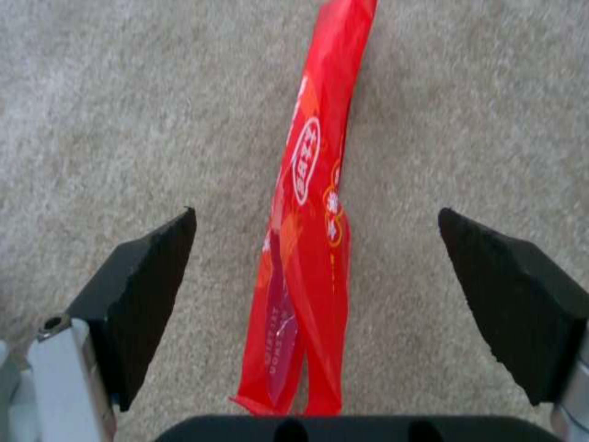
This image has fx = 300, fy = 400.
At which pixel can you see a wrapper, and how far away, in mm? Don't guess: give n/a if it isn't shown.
(313, 185), 156 mm
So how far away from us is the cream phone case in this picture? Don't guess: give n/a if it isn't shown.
n/a
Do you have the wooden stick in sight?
Nope.
